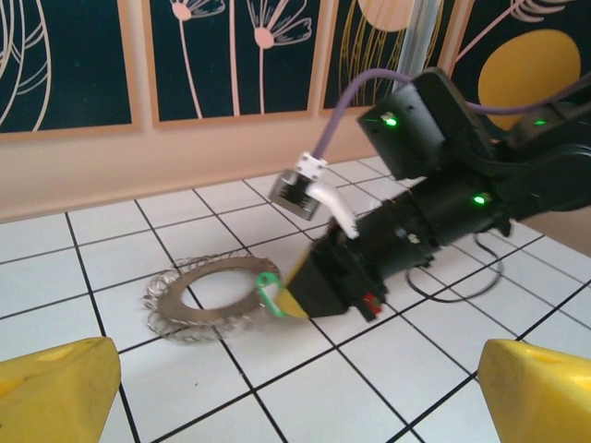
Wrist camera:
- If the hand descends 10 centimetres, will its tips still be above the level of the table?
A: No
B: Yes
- B
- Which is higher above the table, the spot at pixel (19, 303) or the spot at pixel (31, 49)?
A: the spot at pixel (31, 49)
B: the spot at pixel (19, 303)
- A
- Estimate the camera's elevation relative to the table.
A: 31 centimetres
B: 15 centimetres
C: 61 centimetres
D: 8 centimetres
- A
